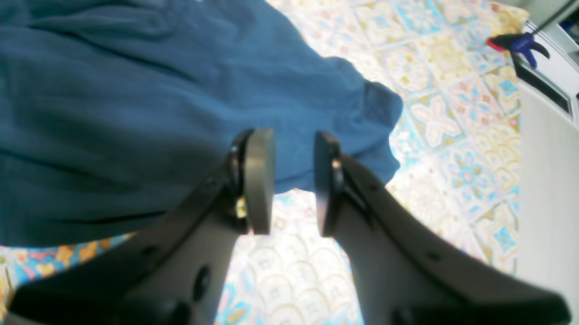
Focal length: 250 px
Please report the distance between the lens and the spot at [524, 45]. (Unit: meters) Format: JSON
=> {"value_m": 0.463}
Say the depth of the spot at pixel [294, 118]. (Unit: meters) Format: JSON
=> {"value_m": 0.287}
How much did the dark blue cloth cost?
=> The photo doesn't show what the cloth cost, so I can't tell.
Tell me which of the t-shirt at [135, 113] and the spot at pixel [558, 310] is more distant from the lens. Format: JSON
=> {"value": "t-shirt at [135, 113]"}
I need to know which is nearer the camera, the spot at pixel [19, 213] or the spot at pixel [523, 80]. Format: JSON
=> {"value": "spot at pixel [19, 213]"}
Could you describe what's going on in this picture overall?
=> A black two-fingered gripper reaches in from the bottom edge, over a dark blue piece of cloth that looks like a garment. The cloth is spread with some folds across a pale surface covered in a colourful pattern. A plain whitish area and a small dark blue and red object show at the right.
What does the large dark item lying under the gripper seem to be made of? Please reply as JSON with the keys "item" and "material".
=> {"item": "large dark item under the gripper", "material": "soft woven or knitted fabric"}
